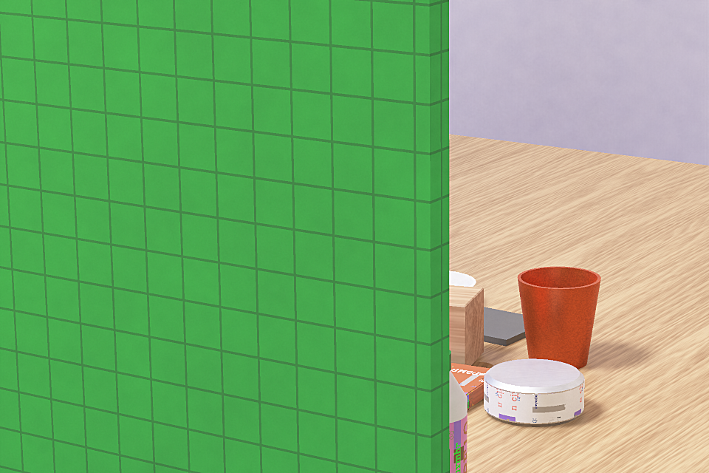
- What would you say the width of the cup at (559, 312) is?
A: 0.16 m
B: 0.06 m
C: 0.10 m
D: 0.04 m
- B
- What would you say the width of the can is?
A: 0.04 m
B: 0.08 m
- B
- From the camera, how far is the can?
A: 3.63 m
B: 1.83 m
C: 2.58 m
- B
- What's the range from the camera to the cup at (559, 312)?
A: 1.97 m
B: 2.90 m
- A
